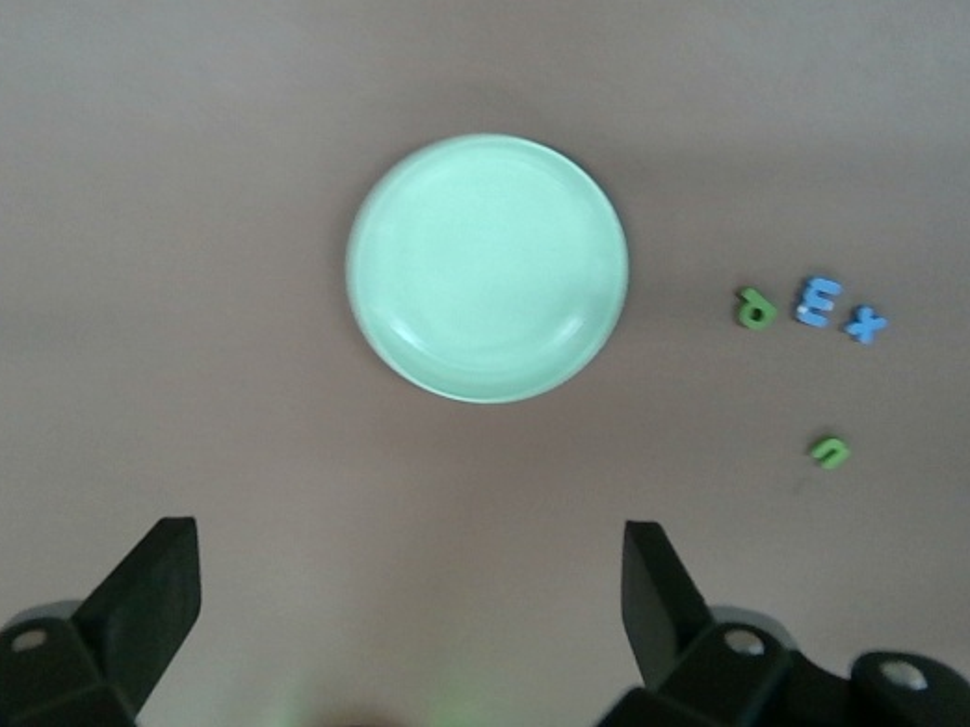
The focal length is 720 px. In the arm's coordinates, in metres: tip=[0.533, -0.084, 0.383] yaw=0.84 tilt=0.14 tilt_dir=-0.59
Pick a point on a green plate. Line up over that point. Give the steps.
Green plate: pixel (487, 268)
Where the gripper would land: (430, 255)
Gap right in the picture ≈ 0.042 m
Gap up in the picture ≈ -0.011 m
Picture right, in the arm's axes = (cos(yaw), sin(yaw)) = (cos(0.84), sin(0.84)) = (0.667, 0.745)
Picture up, in the arm's axes = (-sin(yaw), cos(yaw)) = (-0.745, 0.667)
Move = gap right · picture right + gap up · picture up = 0.042 · (0.667, 0.745) + (-0.011) · (-0.745, 0.667) = (0.036, 0.024) m
Goal = tip + move = (0.533, -0.084) + (0.036, 0.024) = (0.569, -0.060) m
Length of the move = √(0.036² + 0.024²) = 0.043 m
Lined up to begin with (within 0.02 m)? 0.043 ≥ 0.02, so no
